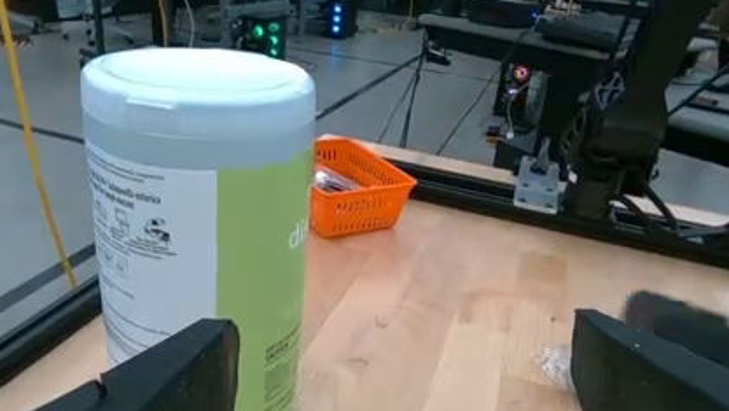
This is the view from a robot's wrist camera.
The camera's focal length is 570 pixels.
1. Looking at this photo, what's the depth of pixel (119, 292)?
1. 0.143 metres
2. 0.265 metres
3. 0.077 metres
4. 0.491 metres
2. 0.265 metres
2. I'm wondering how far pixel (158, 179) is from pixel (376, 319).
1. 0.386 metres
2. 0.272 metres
2. 0.272 metres
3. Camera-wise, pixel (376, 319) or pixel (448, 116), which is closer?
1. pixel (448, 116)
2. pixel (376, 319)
2. pixel (376, 319)
